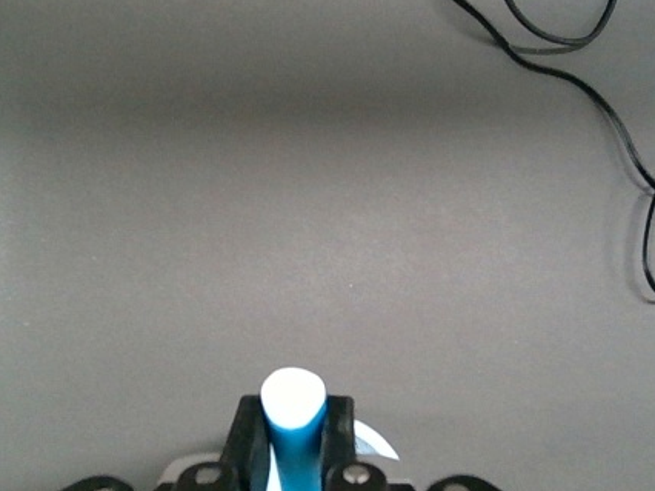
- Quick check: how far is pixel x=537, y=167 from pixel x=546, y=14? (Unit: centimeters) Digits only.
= 11
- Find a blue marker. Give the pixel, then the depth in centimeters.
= x=295, y=467, 15 cm
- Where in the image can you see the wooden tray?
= Wooden tray not visible.
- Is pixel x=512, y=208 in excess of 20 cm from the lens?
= Yes.
